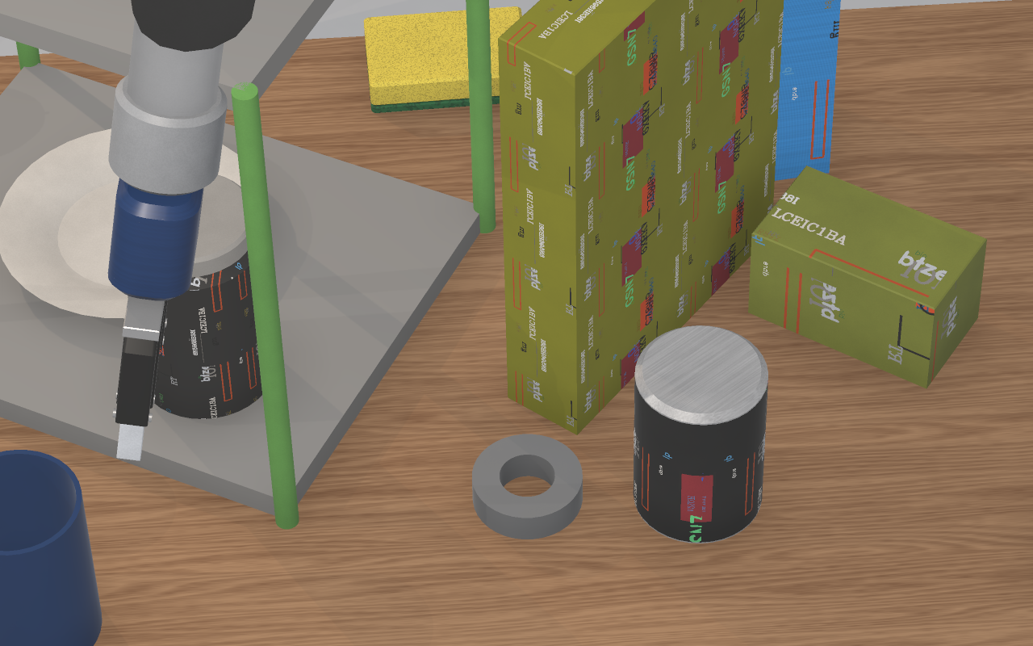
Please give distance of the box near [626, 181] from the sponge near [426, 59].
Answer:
0.32 m
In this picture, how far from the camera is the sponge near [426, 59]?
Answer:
2.24 m
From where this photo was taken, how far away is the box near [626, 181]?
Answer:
1.95 m
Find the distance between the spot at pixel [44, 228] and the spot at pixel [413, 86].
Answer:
0.26 m
